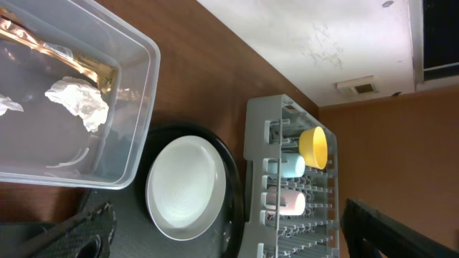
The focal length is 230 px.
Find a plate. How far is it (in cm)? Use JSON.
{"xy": [187, 178], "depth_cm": 44.8}
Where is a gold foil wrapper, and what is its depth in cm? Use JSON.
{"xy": [99, 72], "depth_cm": 31.0}
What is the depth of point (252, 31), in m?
0.62
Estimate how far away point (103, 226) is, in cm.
8.7
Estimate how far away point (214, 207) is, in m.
0.48
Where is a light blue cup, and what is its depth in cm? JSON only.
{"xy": [292, 165], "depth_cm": 59.6}
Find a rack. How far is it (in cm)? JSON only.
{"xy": [280, 120], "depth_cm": 56.8}
